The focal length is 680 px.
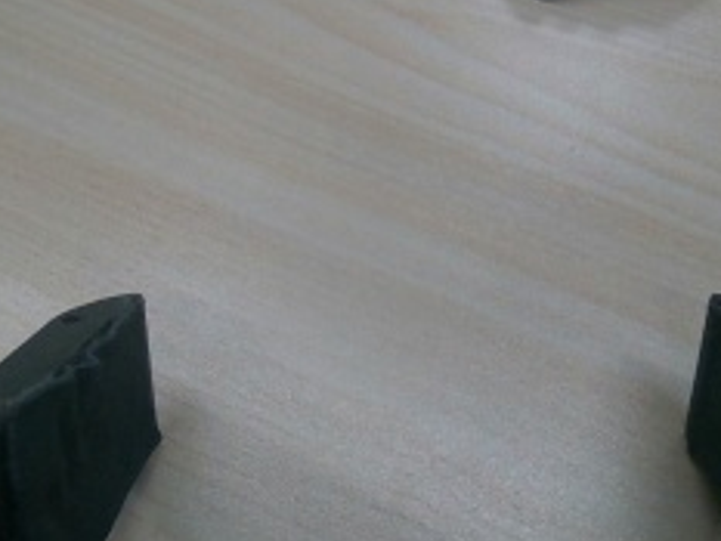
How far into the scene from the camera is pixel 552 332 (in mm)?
112

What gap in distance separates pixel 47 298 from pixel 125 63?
5.5 centimetres

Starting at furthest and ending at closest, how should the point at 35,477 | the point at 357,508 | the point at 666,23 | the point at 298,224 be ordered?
the point at 666,23, the point at 298,224, the point at 357,508, the point at 35,477

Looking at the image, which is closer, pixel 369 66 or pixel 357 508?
pixel 357 508

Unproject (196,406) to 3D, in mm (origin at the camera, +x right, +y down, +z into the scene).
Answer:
(-26, 22, 106)

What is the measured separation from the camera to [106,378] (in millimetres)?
75

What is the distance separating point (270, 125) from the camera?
13.3 cm

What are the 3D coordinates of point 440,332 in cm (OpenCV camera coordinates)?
(1.3, 1.0, 11.2)

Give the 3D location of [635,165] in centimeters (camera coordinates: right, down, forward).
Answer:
(5.3, -2.0, 12.9)

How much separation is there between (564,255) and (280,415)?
0.06 meters

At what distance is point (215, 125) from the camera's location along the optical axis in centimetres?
13.3

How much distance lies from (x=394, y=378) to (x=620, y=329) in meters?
0.04

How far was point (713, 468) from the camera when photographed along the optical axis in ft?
0.32

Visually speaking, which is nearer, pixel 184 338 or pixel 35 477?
pixel 35 477

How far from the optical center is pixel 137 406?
0.08 meters

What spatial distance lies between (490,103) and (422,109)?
0.01 m

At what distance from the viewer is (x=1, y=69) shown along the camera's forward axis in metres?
0.14

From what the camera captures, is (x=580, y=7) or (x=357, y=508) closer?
(x=357, y=508)

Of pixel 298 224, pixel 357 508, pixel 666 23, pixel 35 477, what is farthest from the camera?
pixel 666 23

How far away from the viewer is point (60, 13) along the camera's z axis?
0.15 m

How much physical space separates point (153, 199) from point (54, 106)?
3.3cm

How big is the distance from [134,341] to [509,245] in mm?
68

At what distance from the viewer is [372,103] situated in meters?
0.14
